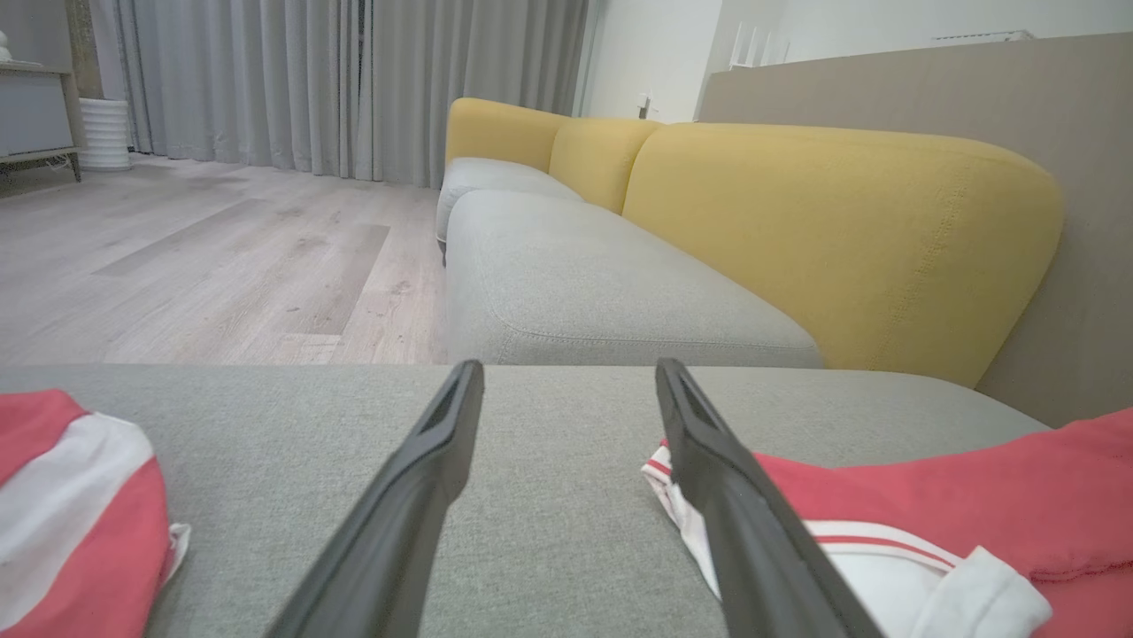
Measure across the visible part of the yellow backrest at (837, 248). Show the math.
Real size ≈ 41.4 cm
Opposite edges: (823, 355), (854, 130)
Apparent size = √((854 − 823)² + (355 − 130)²) = 227 px
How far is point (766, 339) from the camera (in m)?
0.645
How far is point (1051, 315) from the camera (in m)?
0.677
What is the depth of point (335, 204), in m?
2.344
